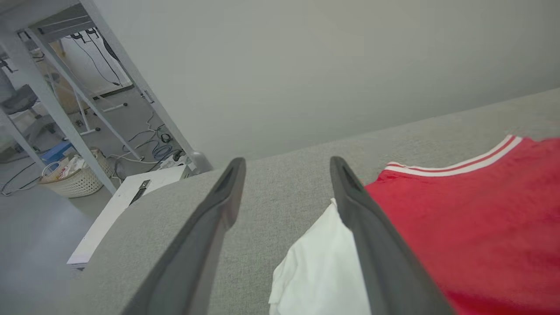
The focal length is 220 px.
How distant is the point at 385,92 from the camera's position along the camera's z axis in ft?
1.61

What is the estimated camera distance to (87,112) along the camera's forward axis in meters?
2.18

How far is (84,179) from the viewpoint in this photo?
99.8cm

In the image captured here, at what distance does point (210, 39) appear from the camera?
16.89 inches

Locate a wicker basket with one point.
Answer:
[76, 179]

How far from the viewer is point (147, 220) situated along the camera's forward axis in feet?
1.04

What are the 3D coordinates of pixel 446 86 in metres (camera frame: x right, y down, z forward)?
(0.381, -0.147, 0.475)

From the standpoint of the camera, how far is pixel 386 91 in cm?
48.9

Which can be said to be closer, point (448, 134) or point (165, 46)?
point (448, 134)

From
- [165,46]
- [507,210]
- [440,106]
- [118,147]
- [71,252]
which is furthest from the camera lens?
[118,147]

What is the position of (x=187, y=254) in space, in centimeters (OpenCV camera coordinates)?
(-2.6, 3.0, 6.0)

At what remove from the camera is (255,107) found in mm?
532

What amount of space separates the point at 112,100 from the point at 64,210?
1658mm

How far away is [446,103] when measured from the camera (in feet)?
1.64

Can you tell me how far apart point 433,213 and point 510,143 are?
15.3 cm

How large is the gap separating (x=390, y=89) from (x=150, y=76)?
556 mm

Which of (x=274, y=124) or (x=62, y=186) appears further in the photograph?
(x=62, y=186)

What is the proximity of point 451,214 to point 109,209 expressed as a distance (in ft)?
2.79
